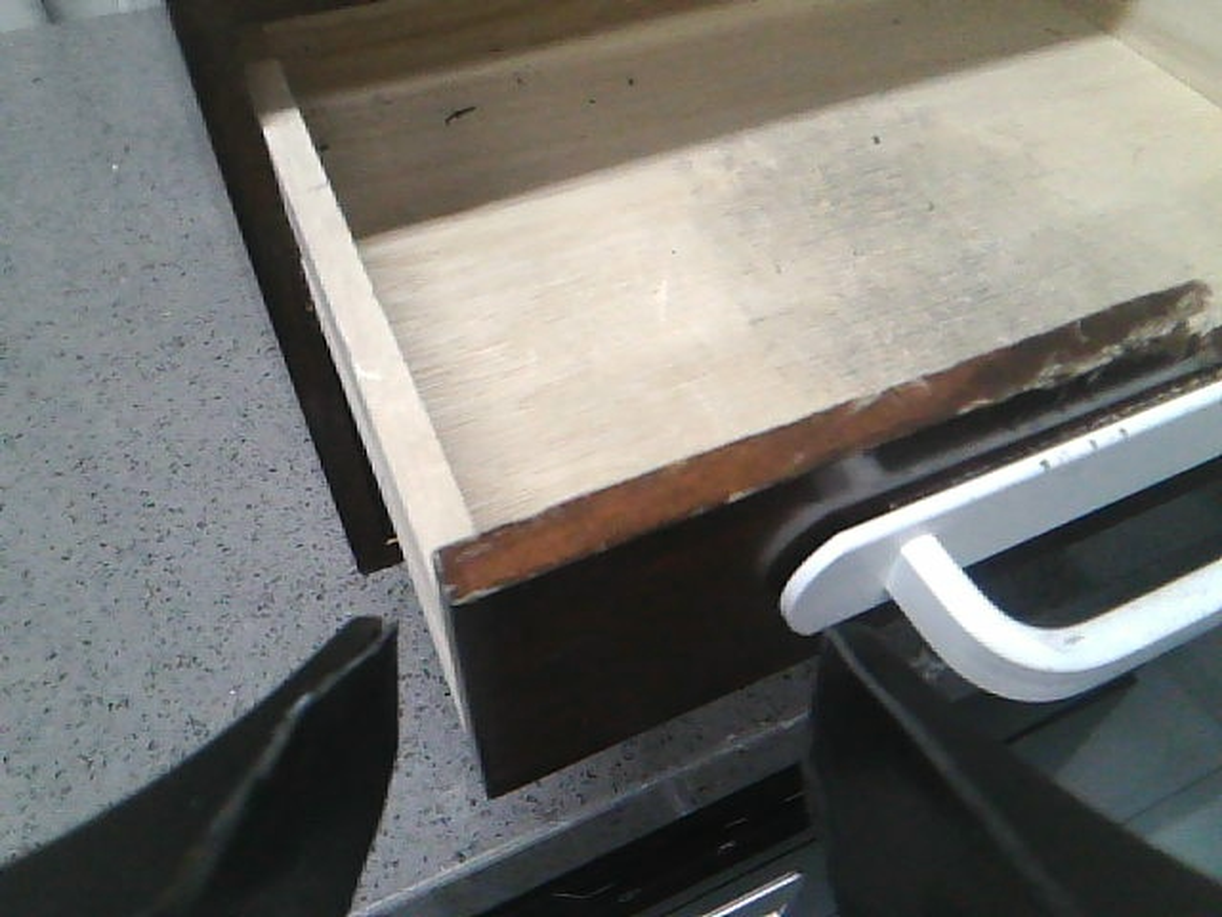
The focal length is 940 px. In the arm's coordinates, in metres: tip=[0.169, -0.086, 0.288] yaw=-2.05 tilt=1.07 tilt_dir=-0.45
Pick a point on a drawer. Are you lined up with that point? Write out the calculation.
Drawer: at (631, 612)
Where the gripper would land if lowered straight down: (610, 878)
Gap right in the picture: about 0.003 m
Gap up in the picture: about 0.022 m
Picture right, in the arm's axes = (cos(yaw), sin(yaw)) = (cos(-2.05), sin(-2.05)) = (-0.461, -0.887)
Picture up, in the arm's axes = (-sin(yaw), cos(yaw)) = (0.887, -0.461)
Move = gap right * picture right + gap up * picture up = 0.003 * (-0.461, -0.887) + 0.022 * (0.887, -0.461) = (0.018, -0.013) m
Goal = tip + move = (0.169, -0.086) + (0.018, -0.013) = (0.187, -0.099) m
Distance to move = sqrt(0.018^2 + (-0.013)^2) = 0.022 m
Lined up (within 0.02 m)? 0.022 >= 0.02, so no
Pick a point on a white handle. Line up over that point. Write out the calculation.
White handle: at (1045, 656)
Where the gripper would land if lowered straight down: (610, 878)
Gap right in the picture: about 0.067 m
Gap up in the picture: about 0.018 m
Picture right, in the arm's axes = (cos(yaw), sin(yaw)) = (cos(-2.05), sin(-2.05)) = (-0.461, -0.887)
Picture up, in the arm's axes = (-sin(yaw), cos(yaw)) = (0.887, -0.461)
Move = gap right * picture right + gap up * picture up = 0.067 * (-0.461, -0.887) + 0.018 * (0.887, -0.461) = (-0.015, -0.068) m
Goal = tip + move = (0.169, -0.086) + (-0.015, -0.068) = (0.154, -0.154) m
Distance to move = sqrt((-0.015)^2 + (-0.068)^2) = 0.070 m
Lined up to begin with (within 0.02 m)? 0.070 >= 0.02, so no
